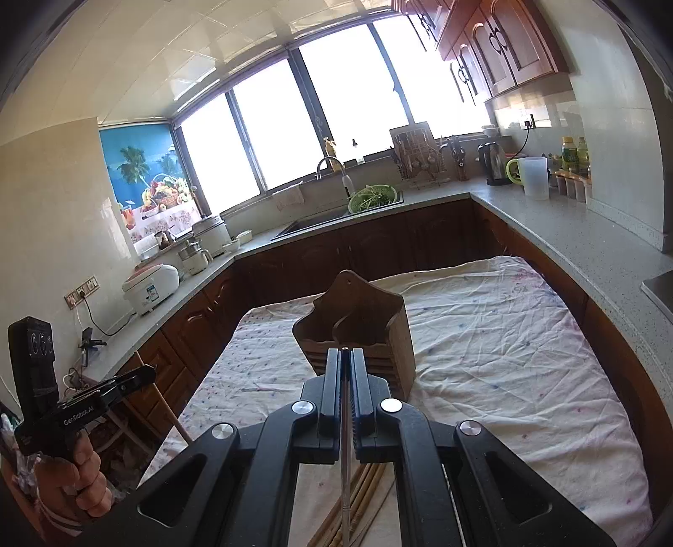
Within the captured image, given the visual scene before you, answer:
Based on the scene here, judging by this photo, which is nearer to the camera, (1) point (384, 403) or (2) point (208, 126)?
(1) point (384, 403)

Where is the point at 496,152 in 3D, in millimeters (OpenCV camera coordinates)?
(793, -696, 1016)

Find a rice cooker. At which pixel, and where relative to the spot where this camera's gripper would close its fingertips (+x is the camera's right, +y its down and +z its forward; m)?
(152,288), offset (-1.018, -0.038, 0.989)

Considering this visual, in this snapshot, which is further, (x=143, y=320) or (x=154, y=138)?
(x=154, y=138)

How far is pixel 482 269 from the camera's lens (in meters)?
0.552

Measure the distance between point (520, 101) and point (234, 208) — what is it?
2.343 meters

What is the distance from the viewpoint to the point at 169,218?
179.2cm

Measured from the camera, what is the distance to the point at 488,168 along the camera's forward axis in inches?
42.12

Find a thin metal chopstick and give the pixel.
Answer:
(345, 463)

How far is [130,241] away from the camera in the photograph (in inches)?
51.13

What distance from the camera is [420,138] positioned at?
1359mm

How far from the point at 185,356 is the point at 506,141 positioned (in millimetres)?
2390

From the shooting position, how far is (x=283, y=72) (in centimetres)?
153.4

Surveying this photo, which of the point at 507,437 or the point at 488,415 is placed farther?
the point at 488,415

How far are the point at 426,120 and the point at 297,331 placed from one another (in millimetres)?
1897

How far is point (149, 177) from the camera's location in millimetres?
1582

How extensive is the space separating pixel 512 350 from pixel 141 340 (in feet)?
4.088

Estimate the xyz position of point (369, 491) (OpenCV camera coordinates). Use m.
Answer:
(0.033, 0.240, 0.237)

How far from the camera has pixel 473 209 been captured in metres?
1.131
